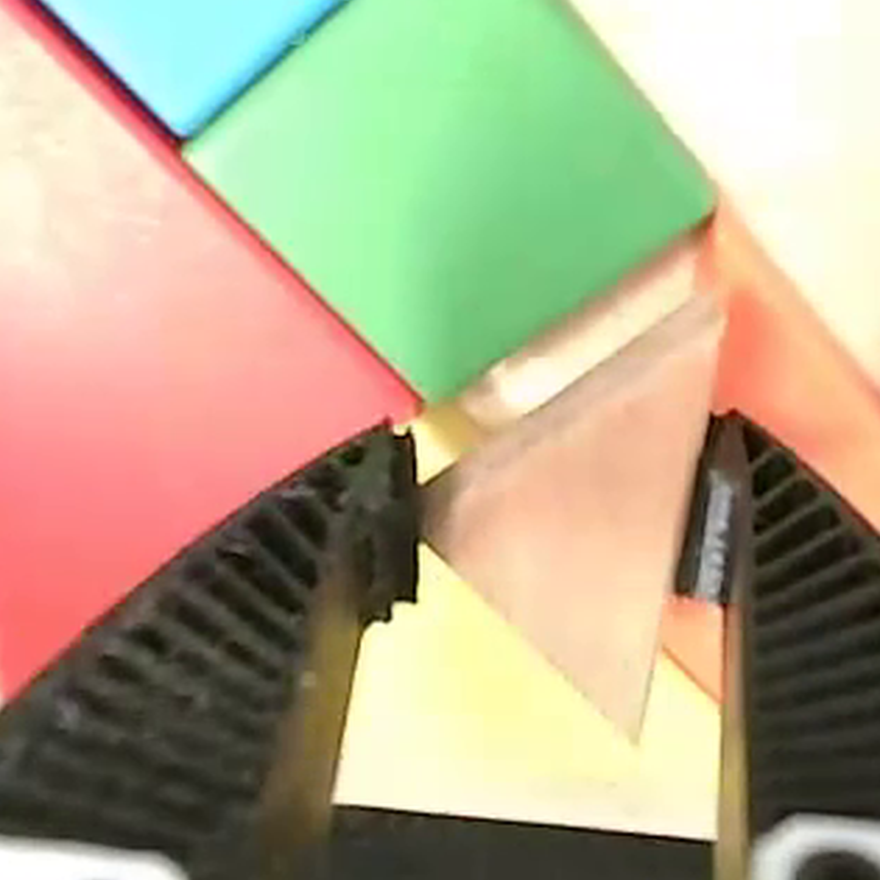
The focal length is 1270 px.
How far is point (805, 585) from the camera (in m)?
0.103
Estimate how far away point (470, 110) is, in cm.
12.2
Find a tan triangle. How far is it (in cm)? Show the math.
Location: (562, 509)
Edge pixels: (454, 469), (684, 516)
Size in pixels = √((684 - 454)² + (516 - 469)²) = 235 px
Real size ≈ 2.2 cm
Depth = focal length · real size / size in pixels = 1270 · 2.2 / 235 = 11.9 cm
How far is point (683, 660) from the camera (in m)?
0.155
